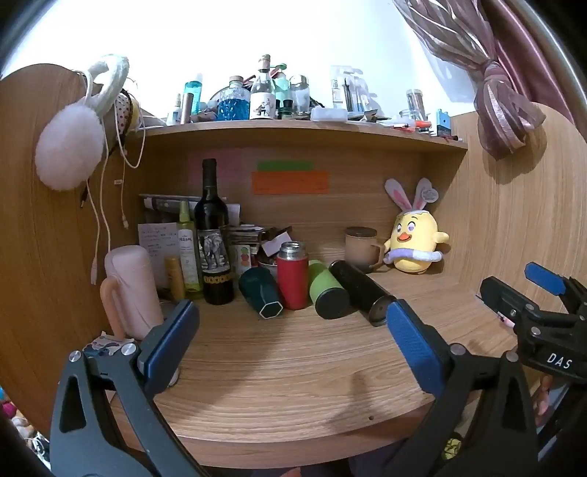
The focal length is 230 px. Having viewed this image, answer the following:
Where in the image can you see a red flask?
(292,275)

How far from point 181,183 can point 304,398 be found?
57.8cm

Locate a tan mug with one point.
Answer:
(361,248)

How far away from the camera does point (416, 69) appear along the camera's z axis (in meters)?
0.555

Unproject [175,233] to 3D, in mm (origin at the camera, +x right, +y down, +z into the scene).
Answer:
(-248, -8, 430)

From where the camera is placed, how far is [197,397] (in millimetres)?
208

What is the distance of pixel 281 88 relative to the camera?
1.500 ft

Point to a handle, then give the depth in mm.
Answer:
[110,300], 238 mm

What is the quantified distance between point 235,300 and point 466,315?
49.9 centimetres

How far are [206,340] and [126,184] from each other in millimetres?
334

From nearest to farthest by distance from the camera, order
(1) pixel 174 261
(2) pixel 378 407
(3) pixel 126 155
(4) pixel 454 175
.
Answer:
(2) pixel 378 407 < (3) pixel 126 155 < (1) pixel 174 261 < (4) pixel 454 175

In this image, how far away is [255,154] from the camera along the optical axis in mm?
566

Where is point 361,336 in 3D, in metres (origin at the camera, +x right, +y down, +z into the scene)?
(0.115, 0.165, 0.338)

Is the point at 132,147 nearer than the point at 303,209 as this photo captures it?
Yes

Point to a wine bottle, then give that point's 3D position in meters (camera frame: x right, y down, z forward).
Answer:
(213, 239), at (-0.150, 0.003, 0.406)

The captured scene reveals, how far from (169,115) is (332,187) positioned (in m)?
0.461

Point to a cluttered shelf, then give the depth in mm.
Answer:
(294, 128), 366 mm

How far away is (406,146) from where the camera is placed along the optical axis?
497mm

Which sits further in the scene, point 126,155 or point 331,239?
point 331,239

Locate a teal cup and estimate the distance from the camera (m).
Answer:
(261, 292), 0.399 m

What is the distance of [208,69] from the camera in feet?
1.600

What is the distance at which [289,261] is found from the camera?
40.5 cm

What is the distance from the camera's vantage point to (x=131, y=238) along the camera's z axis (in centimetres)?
37.5
